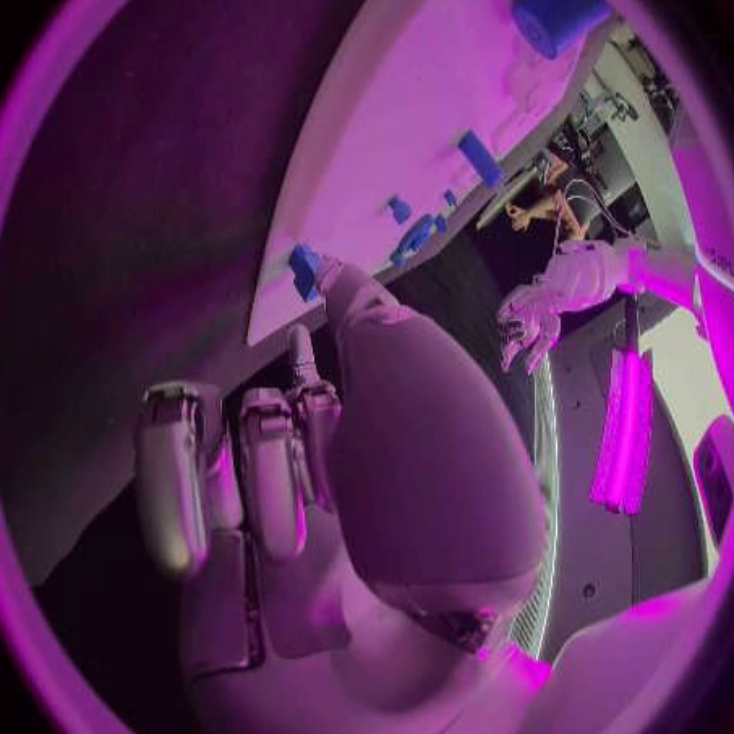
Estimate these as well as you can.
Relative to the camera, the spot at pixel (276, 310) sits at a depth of 6.9 inches.
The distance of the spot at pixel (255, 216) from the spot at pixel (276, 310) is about 3.7 inches.
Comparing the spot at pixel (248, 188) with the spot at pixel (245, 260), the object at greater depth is the spot at pixel (245, 260).
